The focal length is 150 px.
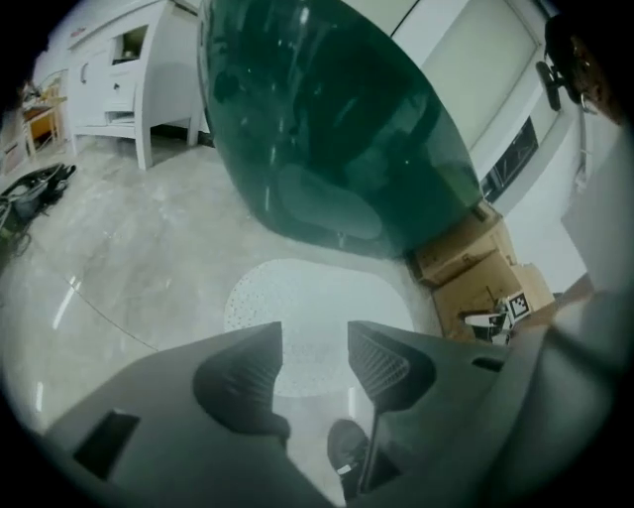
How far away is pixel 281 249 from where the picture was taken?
1.567ft

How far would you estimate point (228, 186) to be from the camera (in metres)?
0.537

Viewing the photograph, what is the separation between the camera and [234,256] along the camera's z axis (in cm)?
39.2

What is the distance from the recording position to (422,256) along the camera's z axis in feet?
2.453

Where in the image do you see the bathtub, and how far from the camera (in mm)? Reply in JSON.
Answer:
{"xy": [327, 129], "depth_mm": 227}

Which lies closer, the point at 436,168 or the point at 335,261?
the point at 436,168

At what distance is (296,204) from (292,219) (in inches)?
2.34

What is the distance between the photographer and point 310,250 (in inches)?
20.80

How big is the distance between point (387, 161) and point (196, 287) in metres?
0.520

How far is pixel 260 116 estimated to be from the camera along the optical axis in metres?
0.212

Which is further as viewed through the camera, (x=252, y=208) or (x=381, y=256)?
(x=381, y=256)

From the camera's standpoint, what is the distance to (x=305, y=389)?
0.271 meters

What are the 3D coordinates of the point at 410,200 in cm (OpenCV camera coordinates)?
(26.2, -13.8, 35.7)

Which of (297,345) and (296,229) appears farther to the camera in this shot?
(296,229)

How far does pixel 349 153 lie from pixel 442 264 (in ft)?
2.400

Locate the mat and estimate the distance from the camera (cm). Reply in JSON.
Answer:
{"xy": [317, 308], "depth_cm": 41.1}

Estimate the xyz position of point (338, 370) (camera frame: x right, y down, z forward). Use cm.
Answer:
(6.0, 31.2, 32.6)

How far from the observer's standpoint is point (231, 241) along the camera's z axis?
412mm

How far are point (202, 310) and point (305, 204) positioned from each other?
360 millimetres
